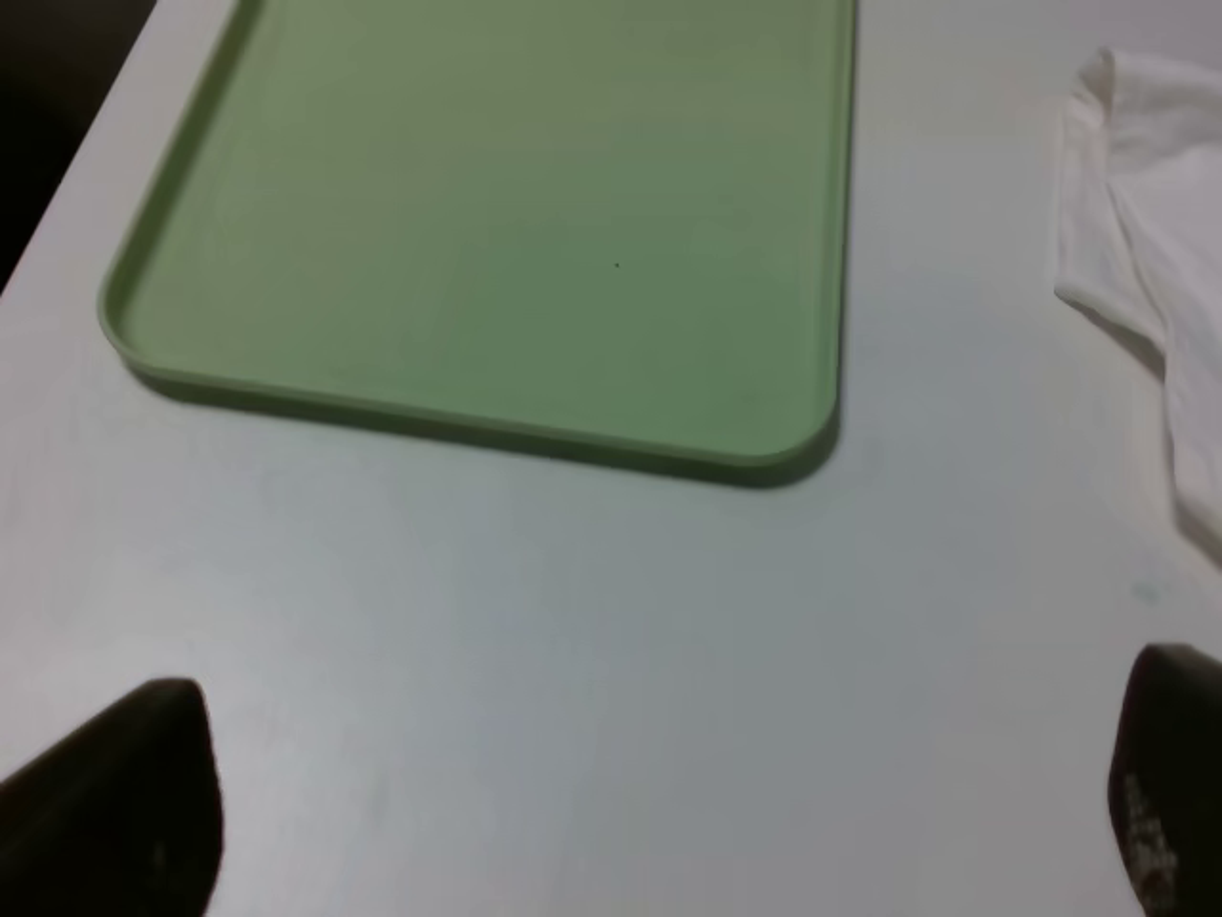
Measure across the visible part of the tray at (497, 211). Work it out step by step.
Actual size ~ 26.0 cm
Opposite edges: (140, 215), (845, 244)
Size in the image = sqrt((845 - 140)**2 + (244 - 215)**2) = 706 px
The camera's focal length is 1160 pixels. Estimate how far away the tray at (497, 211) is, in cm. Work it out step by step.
Depth = focal length * actual size / size in the image = 1160 * 26.0 / 706 = 42.7 cm
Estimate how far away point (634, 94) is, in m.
0.48
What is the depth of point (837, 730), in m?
0.35
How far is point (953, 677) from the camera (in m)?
0.36
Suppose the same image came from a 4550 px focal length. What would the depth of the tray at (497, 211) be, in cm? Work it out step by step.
Depth = focal length * actual size / size in the image = 4550 * 26.0 / 706 = 167.6 cm
